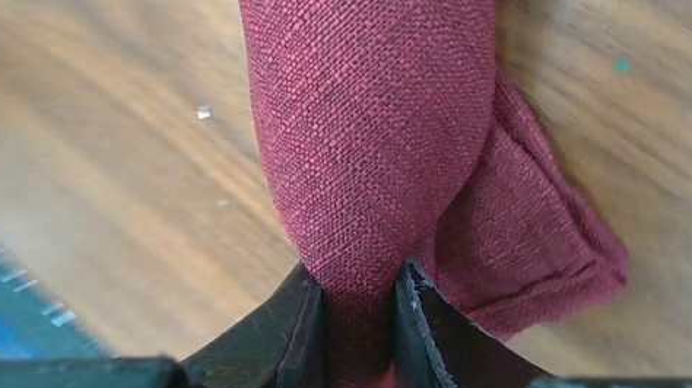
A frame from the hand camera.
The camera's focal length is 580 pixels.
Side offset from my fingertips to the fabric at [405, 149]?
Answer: Right: 0.9 centimetres.
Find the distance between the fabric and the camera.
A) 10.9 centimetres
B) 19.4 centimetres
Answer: A
